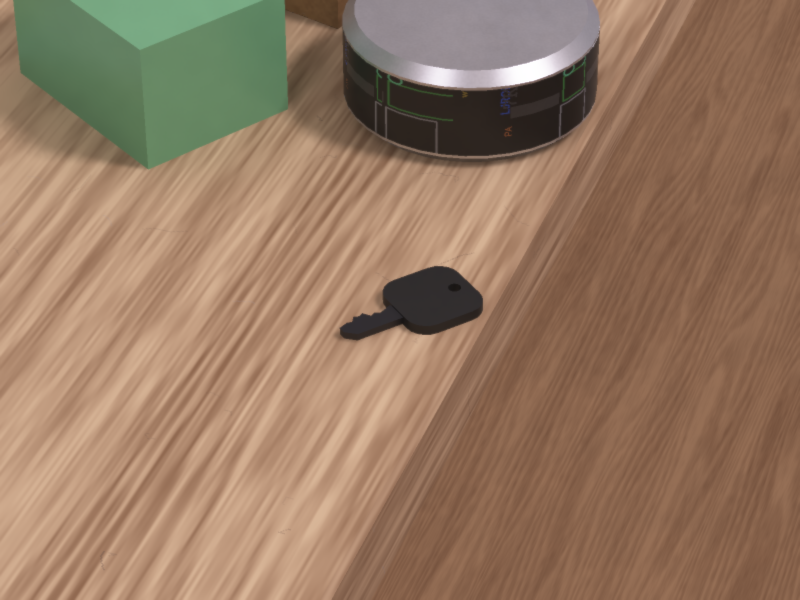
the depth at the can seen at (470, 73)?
Around 85.6 cm.
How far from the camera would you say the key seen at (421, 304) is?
Around 81.0 cm.
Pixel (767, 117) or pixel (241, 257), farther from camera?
Pixel (767, 117).
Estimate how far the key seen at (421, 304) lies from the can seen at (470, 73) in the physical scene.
Around 8.8 cm.
